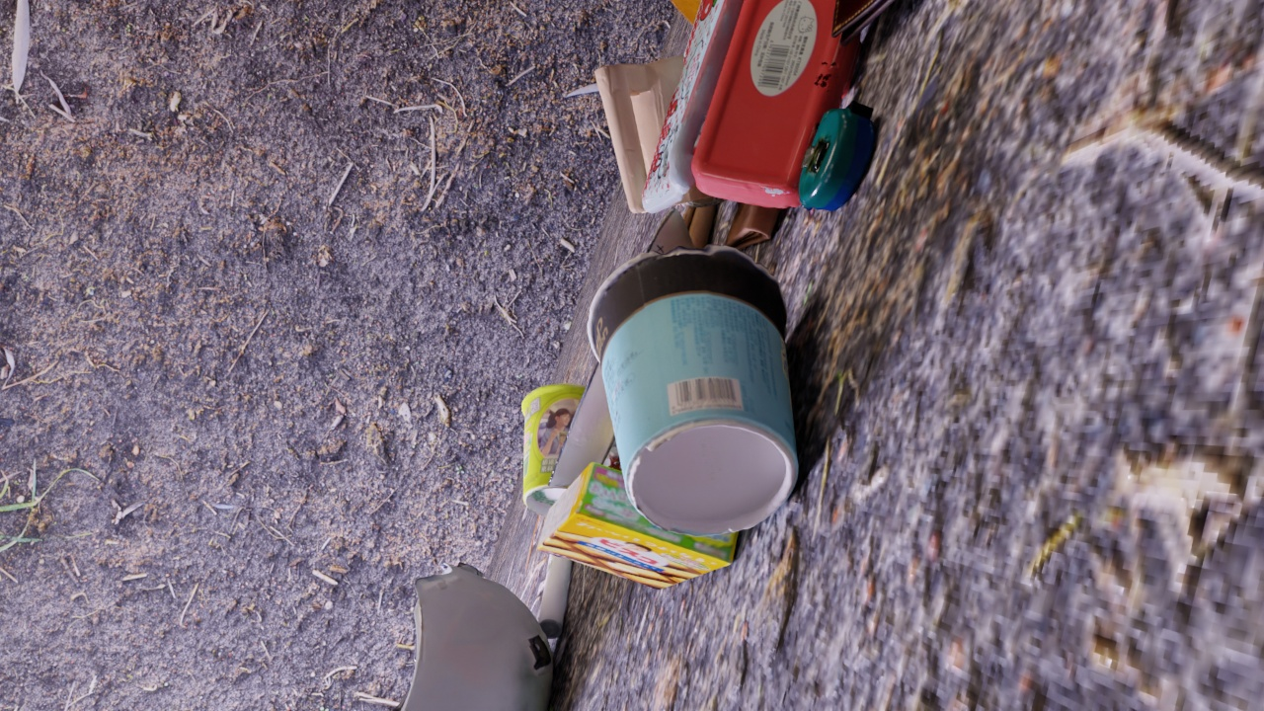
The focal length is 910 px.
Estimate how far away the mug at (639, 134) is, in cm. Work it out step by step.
Opposite edges: (623, 64), (644, 213)
True span ≈ 11.3 cm
Span in pixels = √((644 - 623)² + (213 - 64)²) = 150 px
Depth = focal length · true span / span in pixels = 910 · 11.3 / 150 = 68.6 cm
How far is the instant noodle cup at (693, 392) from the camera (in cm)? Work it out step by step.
Opposite edges: (694, 249), (694, 535)
True span ≈ 14.3 cm
Span in pixels = 535 - 249 = 286 px
Depth = focal length · true span / span in pixels = 910 · 14.3 / 286 = 45.5 cm
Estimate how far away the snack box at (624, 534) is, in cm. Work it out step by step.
Opposite edges: (553, 504), (730, 563)
True span ≈ 10.9 cm
Span in pixels = √((730 - 553)² + (563 - 504)²) = 187 px
Depth = focal length · true span / span in pixels = 910 · 10.9 / 187 = 53.0 cm
